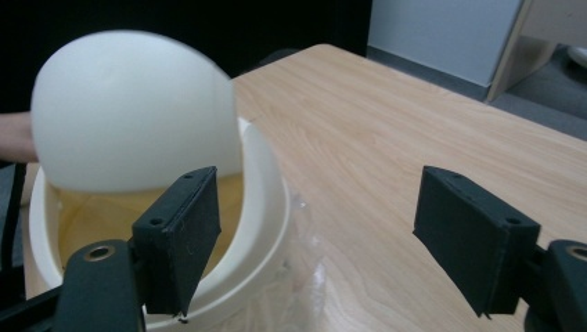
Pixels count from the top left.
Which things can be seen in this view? A white container with a rounded white lid, some clear plastic, a wood-look table, part of a person's arm and black gripper jaws are in view.
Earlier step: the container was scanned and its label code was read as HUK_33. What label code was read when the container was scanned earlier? HUK_33
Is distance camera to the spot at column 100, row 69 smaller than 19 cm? Yes
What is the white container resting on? A light wooden table
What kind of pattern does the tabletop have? It has a light wood-grain pattern.
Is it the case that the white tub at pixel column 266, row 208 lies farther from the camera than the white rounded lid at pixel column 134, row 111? Yes
